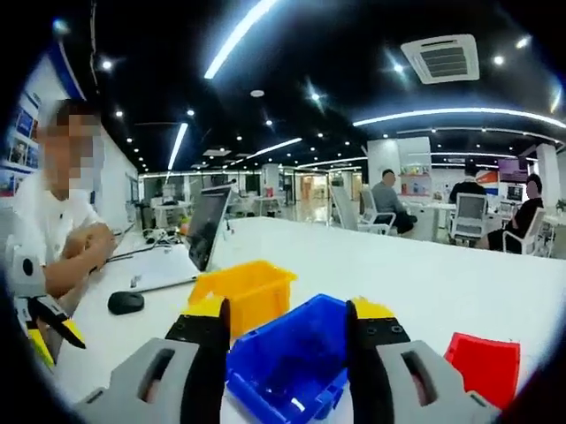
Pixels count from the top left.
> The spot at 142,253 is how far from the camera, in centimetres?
about 58.0 centimetres
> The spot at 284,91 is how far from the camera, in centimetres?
about 259.8 centimetres
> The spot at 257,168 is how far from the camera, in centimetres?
about 519.5 centimetres
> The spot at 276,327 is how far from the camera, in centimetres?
about 18.6 centimetres
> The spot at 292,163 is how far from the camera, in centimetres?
about 505.8 centimetres
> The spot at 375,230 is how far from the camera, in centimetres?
about 212.8 centimetres
